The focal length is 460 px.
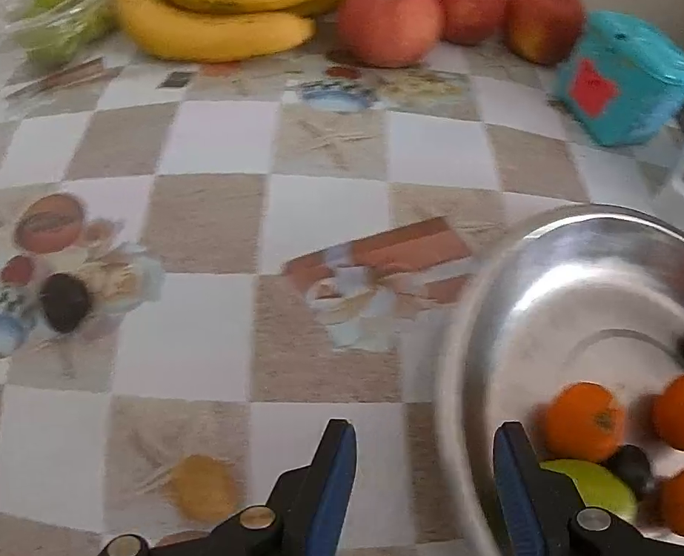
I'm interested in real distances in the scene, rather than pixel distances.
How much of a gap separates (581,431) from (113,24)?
442mm

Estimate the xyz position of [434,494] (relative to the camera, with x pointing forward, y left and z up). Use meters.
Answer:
(0.169, -0.036, -0.089)

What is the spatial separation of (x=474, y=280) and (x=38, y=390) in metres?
0.21

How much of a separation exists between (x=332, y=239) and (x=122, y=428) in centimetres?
13.3

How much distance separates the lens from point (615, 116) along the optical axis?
0.27 meters

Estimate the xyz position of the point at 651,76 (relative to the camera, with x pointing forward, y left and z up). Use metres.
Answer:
(0.226, -0.194, 0.139)

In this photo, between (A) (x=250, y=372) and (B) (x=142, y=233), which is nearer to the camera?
(A) (x=250, y=372)

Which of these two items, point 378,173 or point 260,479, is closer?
point 260,479

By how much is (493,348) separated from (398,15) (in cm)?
22.0

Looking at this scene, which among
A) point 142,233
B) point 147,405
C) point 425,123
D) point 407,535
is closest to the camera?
point 407,535

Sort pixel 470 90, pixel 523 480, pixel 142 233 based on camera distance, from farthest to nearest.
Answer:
1. pixel 470 90
2. pixel 142 233
3. pixel 523 480

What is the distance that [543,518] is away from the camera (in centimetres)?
6.9

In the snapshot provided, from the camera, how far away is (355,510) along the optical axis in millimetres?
165

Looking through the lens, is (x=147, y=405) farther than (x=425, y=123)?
No

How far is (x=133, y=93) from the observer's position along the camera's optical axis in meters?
0.27

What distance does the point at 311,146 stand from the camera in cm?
25.6

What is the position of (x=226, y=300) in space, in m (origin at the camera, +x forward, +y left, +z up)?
(0.207, 0.054, -0.010)

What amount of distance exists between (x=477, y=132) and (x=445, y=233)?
9.0 centimetres

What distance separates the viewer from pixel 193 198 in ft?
0.77

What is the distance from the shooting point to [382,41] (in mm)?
274

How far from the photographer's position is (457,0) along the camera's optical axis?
29.8 cm

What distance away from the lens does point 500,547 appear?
0.13 metres

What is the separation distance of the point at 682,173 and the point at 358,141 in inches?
8.86
